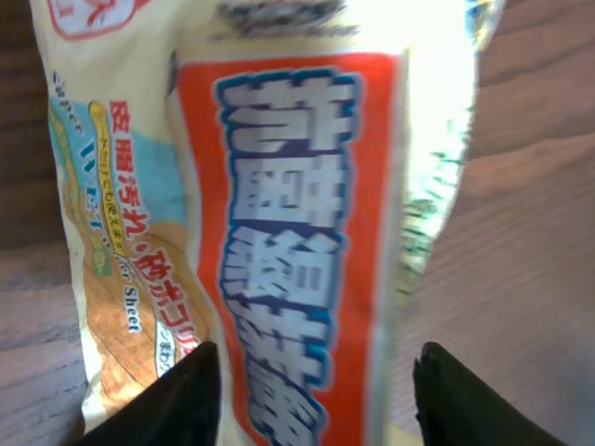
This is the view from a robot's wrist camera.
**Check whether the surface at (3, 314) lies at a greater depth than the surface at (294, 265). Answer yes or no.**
Yes

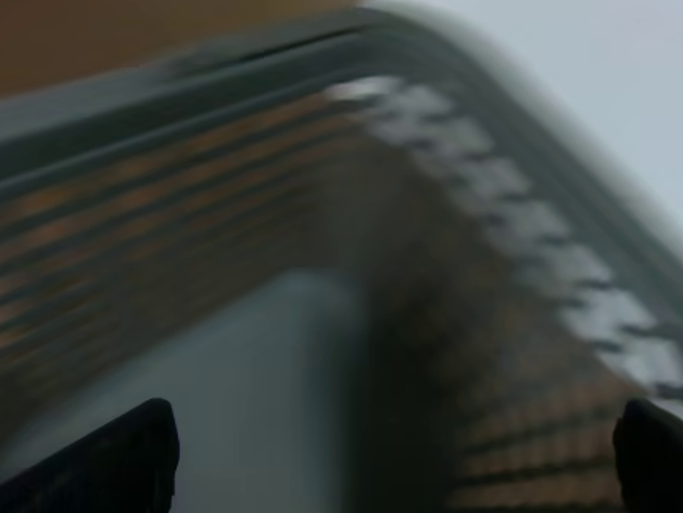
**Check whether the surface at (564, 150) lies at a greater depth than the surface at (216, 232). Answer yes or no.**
No

